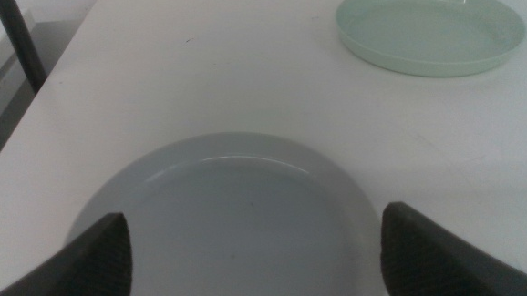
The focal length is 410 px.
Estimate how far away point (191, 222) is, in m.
0.269
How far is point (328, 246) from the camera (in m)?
0.249
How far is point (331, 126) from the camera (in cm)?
34.1
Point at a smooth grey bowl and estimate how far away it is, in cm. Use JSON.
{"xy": [227, 209], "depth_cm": 27.6}
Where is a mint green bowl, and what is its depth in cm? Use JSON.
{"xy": [428, 27], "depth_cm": 47.3}
